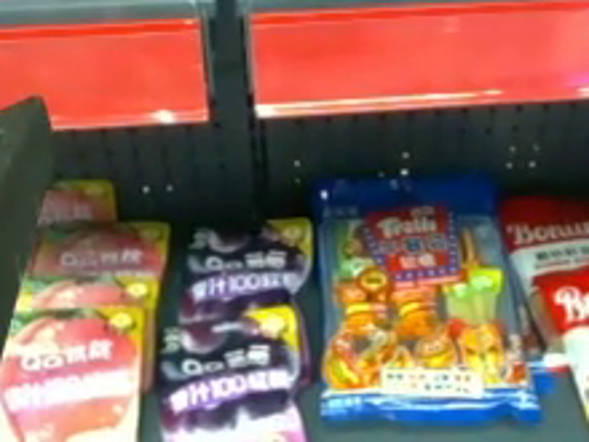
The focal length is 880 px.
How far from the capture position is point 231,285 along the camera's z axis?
2.408 feet

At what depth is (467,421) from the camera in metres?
0.66

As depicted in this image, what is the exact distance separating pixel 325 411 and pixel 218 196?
0.24 m

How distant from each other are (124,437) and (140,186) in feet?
0.79

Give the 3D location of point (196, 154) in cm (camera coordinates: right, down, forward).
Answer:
(-8.5, -5.9, 77.4)

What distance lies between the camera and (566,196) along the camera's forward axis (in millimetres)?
817

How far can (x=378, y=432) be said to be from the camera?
65.7 centimetres

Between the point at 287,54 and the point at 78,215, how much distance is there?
0.50 metres

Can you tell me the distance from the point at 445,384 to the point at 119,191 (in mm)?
341

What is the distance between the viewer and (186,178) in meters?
0.79

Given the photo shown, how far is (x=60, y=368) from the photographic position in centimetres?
66.3

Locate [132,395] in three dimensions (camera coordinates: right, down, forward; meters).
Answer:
(-0.117, 0.127, 0.654)

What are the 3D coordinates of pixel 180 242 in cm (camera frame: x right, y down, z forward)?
(-9.9, 1.9, 78.2)

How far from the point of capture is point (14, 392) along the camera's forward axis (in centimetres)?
65.4

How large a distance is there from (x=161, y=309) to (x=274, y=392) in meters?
0.13

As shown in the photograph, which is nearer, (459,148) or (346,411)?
(346,411)

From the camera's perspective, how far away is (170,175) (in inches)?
30.95

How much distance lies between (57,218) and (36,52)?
471mm

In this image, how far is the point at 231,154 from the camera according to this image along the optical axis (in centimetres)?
77.6
